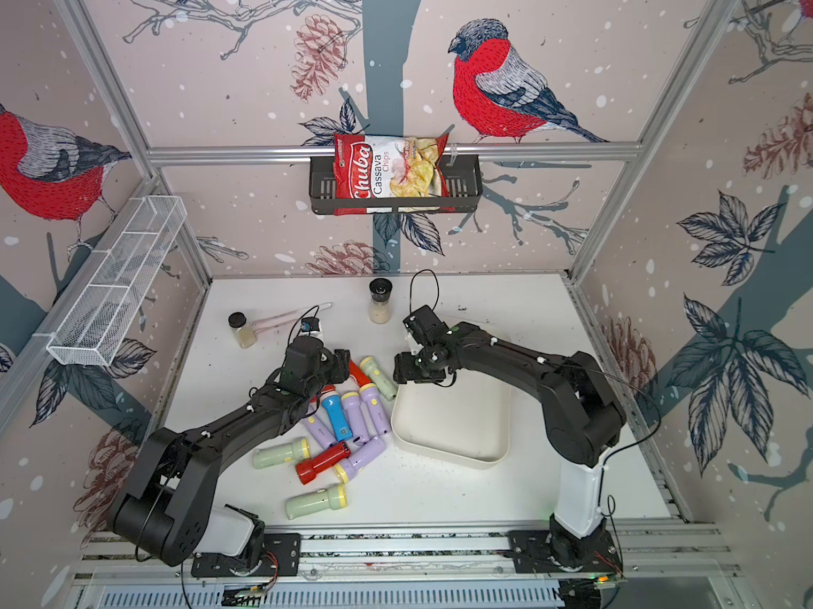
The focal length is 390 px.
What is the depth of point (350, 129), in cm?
94.2
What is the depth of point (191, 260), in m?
1.195
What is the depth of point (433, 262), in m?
1.257
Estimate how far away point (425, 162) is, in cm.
86.6
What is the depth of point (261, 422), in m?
0.577
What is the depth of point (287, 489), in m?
0.837
